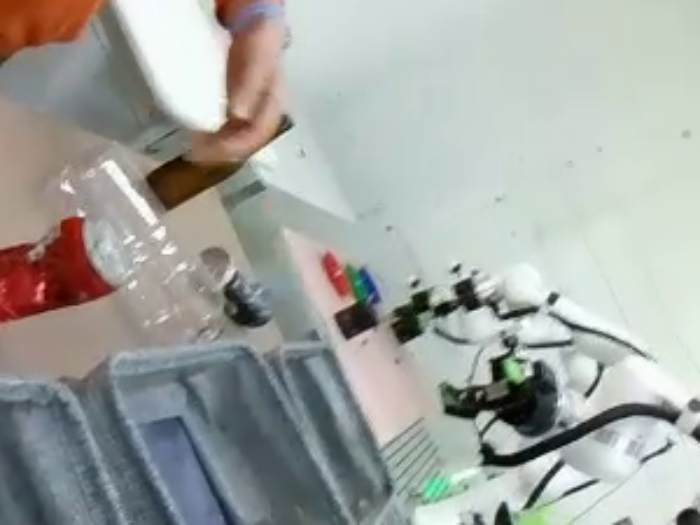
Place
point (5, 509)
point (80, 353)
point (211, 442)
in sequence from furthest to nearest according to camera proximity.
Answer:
point (211, 442) > point (80, 353) > point (5, 509)

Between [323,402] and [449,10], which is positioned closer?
[323,402]

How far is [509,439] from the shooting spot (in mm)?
1103

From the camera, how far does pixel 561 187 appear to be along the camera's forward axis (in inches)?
135.82

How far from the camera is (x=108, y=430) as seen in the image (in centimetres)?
48.4

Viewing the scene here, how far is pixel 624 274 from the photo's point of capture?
11.118 ft

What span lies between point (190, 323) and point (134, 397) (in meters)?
0.247

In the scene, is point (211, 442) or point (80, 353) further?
point (211, 442)

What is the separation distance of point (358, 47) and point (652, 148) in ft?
4.226

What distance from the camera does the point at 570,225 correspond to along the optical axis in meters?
3.433

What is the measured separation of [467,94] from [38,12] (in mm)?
2933

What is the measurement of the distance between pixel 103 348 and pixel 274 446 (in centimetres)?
17.9

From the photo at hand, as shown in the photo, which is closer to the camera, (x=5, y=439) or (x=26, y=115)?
(x=5, y=439)

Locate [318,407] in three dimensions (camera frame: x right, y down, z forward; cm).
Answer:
(-3.9, 18.7, 108.6)

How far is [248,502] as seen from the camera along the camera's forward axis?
748 mm

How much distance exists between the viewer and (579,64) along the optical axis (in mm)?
3463

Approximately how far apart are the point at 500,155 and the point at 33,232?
2.975 m

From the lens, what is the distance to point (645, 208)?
3.397 m

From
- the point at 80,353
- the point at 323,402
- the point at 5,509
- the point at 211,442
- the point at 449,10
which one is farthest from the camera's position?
the point at 449,10

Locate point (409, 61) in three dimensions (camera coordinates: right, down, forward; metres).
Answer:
(0.265, -0.852, 3.545)

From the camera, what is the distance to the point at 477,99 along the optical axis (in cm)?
350.6

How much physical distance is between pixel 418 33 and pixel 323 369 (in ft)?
8.287

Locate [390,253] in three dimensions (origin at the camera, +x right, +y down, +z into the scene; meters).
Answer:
(0.172, -0.040, 3.527)
